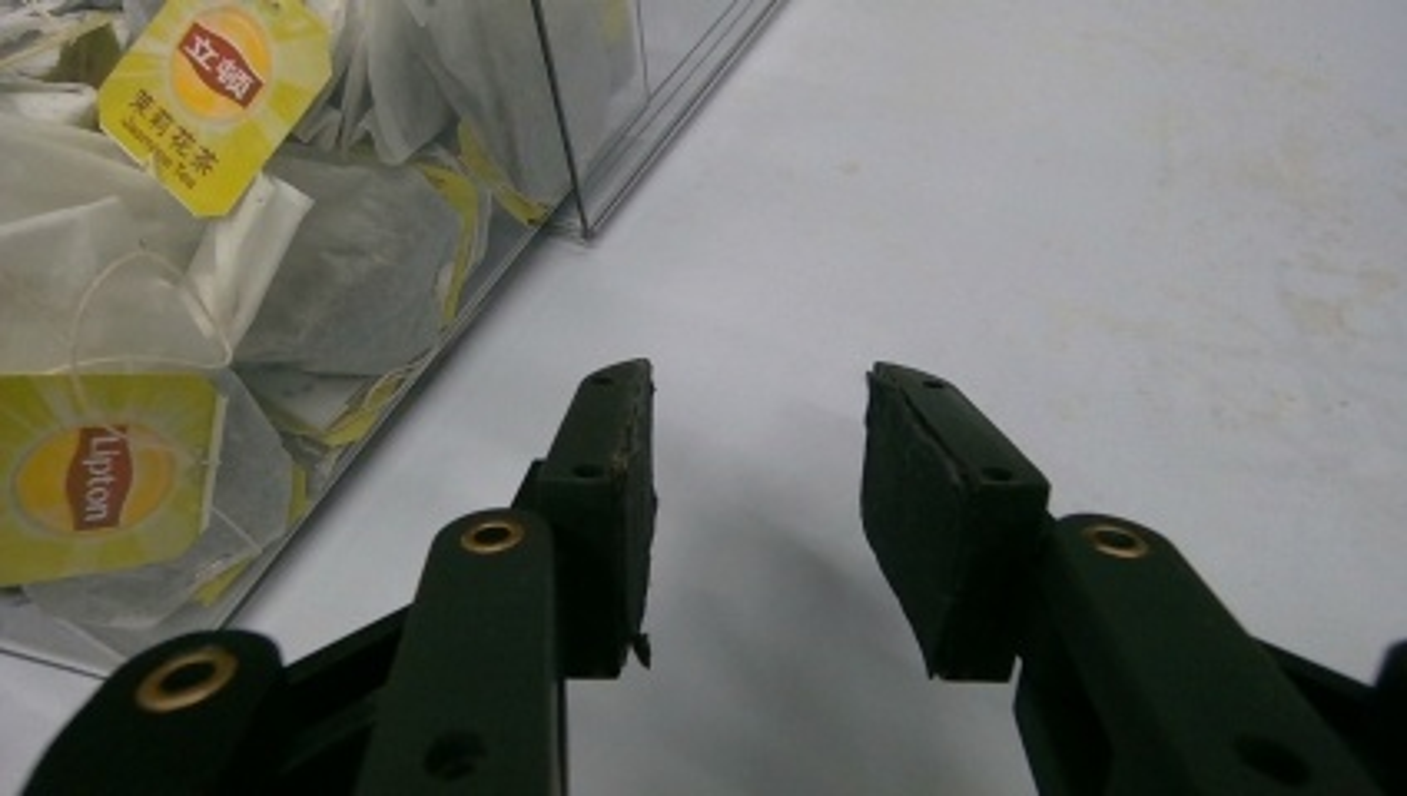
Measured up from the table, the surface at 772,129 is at 0mm.
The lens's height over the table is 112mm.
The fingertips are 17mm off the table.
